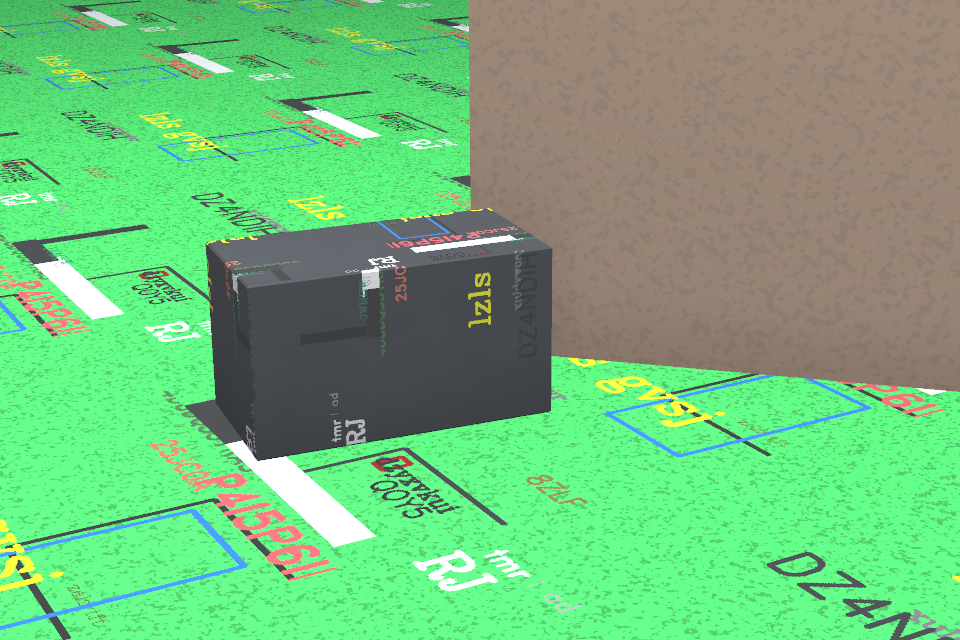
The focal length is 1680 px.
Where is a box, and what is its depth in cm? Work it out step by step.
Position in the image: (379, 330)
Opposite edges: (213, 353), (551, 313)
Apparent size = sqrt((551 - 213)^2 + (353 - 313)^2) = 340 px
True size: about 13.9 cm
Distance = focal length * true size / apparent size = 1680 * 13.9 / 340 = 68.7 cm
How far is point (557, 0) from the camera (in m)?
0.704
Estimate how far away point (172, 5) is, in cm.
174.6
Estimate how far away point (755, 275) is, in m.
0.720
